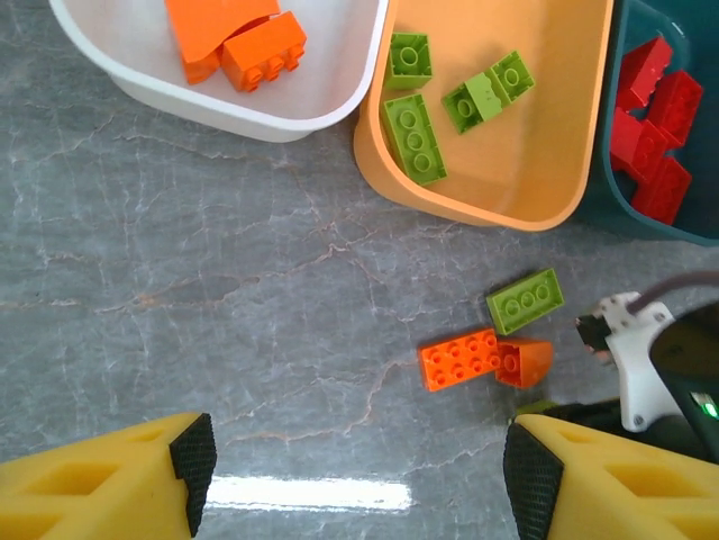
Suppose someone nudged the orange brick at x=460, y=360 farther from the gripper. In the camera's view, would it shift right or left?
Right.
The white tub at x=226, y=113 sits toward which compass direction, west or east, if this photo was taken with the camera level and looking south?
East.
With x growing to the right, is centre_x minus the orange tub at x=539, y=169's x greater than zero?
No.
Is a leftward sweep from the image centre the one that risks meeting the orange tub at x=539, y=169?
No.
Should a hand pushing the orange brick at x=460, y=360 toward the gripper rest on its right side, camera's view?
Yes.
